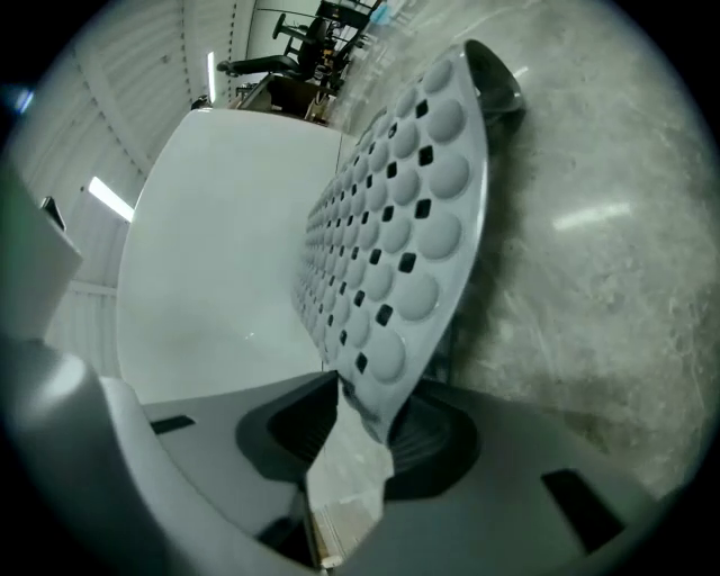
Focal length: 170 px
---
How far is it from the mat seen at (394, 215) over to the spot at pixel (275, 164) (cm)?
50.0

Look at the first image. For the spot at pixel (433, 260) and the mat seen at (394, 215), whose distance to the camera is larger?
mat seen at (394, 215)

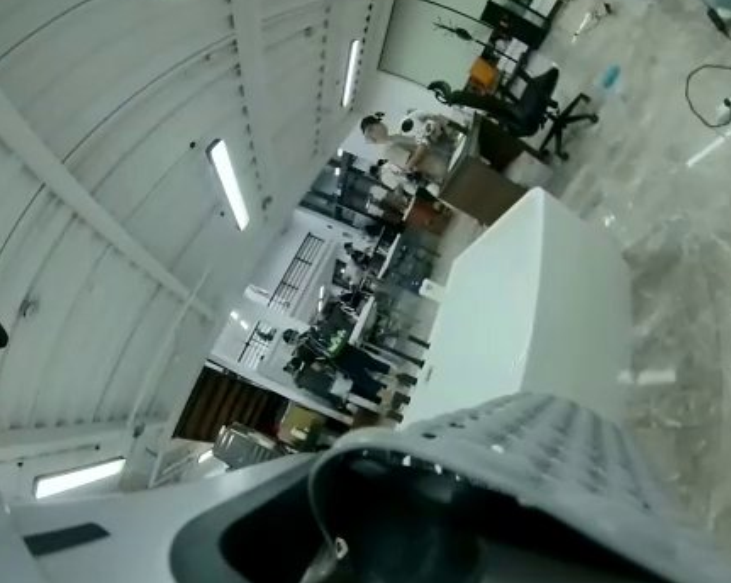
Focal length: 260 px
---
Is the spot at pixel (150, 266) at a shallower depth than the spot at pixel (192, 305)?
Yes

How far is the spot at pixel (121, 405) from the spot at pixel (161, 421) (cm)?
86.9

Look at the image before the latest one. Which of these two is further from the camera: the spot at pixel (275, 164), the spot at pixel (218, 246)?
spot at pixel (275, 164)

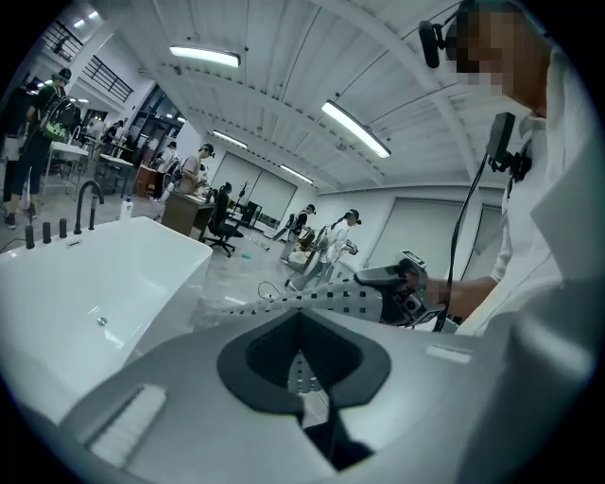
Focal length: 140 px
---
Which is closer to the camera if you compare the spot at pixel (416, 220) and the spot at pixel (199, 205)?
spot at pixel (199, 205)

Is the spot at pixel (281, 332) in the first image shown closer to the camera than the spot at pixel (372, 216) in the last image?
Yes

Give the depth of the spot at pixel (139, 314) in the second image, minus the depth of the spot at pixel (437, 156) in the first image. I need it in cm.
187.3

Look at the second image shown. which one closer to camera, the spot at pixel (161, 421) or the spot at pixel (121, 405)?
spot at pixel (121, 405)

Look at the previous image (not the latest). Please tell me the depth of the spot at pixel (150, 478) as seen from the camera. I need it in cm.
224.4

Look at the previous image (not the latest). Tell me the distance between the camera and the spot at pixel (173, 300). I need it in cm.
239.0

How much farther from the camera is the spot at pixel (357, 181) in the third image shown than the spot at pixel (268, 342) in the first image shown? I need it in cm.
346.0

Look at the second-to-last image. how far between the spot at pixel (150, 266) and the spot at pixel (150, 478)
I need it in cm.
308.7

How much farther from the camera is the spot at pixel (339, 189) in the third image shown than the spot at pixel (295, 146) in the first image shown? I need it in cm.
416.2

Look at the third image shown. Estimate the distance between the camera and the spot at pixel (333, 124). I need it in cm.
205.4

